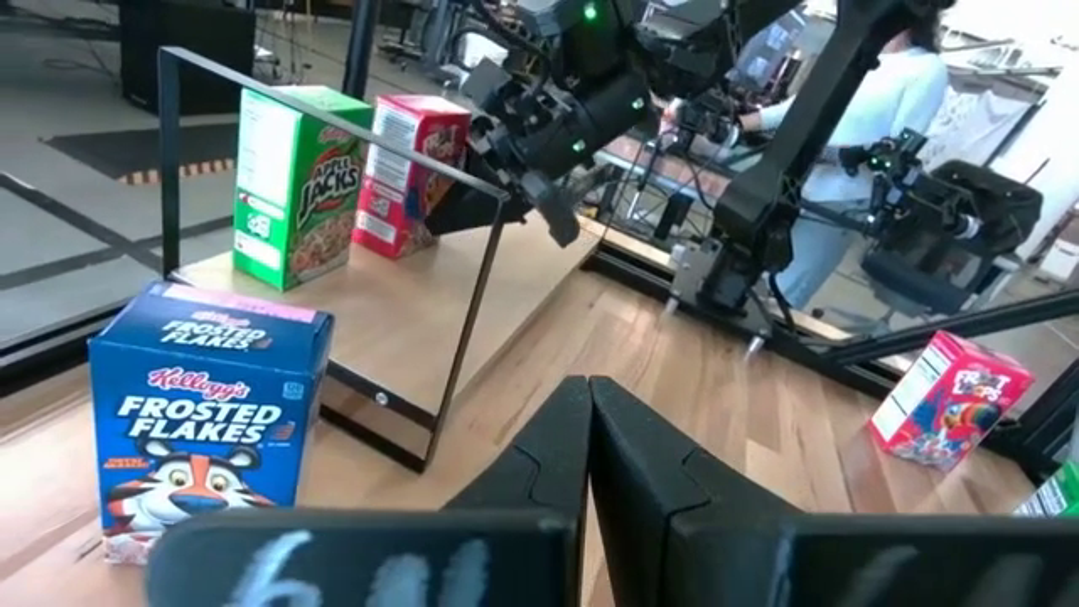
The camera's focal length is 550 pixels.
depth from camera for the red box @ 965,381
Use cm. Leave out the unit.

48.4

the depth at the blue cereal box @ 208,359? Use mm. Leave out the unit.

188

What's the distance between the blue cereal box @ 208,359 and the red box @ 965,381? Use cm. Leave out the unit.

57.8

